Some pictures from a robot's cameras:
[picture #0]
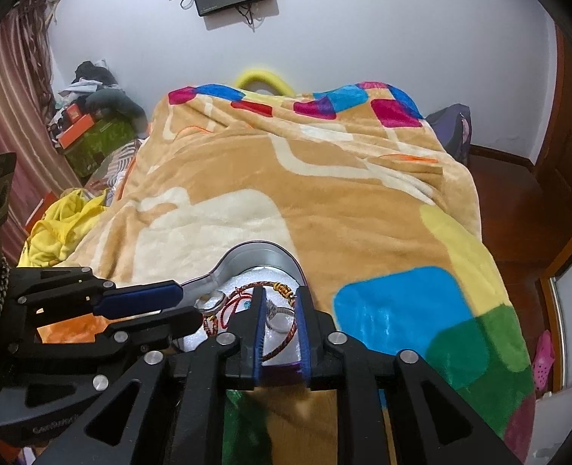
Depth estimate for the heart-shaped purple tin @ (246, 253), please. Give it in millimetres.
Roughly 171 millimeters.
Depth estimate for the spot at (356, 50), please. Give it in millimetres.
Roughly 924 millimeters.
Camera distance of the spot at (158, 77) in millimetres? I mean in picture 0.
Roughly 1132 millimeters.
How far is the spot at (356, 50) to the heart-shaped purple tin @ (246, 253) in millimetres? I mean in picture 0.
Roughly 1304 millimeters.
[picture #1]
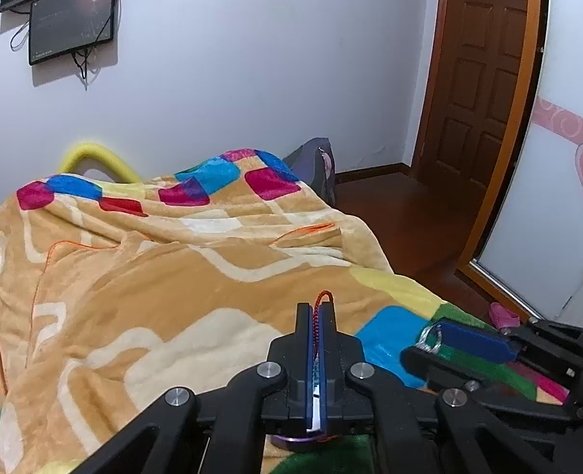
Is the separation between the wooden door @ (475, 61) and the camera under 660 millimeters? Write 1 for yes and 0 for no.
0
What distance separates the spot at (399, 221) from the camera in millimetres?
Roughly 1637 millimeters.
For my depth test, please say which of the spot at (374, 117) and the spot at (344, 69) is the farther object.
The spot at (374, 117).
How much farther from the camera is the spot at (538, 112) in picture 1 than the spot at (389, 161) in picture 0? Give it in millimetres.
383 millimeters.
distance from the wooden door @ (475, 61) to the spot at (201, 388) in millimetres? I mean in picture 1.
Roughly 2044 millimeters.
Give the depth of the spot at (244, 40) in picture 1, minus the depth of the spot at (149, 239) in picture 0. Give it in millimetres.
931 millimeters.
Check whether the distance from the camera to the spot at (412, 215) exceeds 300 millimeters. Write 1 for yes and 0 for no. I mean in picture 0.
0
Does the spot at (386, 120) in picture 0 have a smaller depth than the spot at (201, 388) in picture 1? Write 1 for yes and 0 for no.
0
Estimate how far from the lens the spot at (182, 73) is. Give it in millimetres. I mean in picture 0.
Roughly 1122 millimeters.
